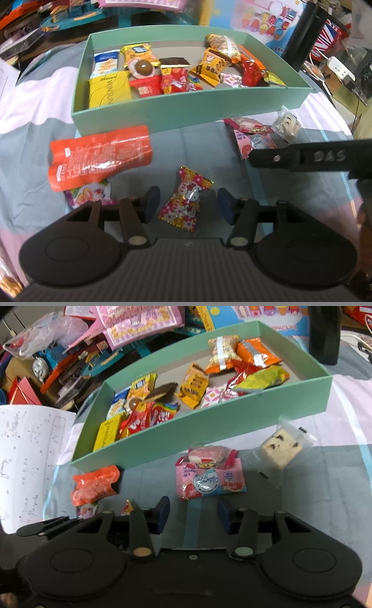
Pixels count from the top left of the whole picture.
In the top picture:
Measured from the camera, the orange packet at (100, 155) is 160 mm away.
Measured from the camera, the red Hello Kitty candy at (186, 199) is 166 mm away.
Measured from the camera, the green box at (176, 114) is 193 mm away.
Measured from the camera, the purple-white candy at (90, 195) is 148 mm away.
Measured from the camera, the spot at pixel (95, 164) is 153 mm away.
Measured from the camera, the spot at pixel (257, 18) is 353 mm away.
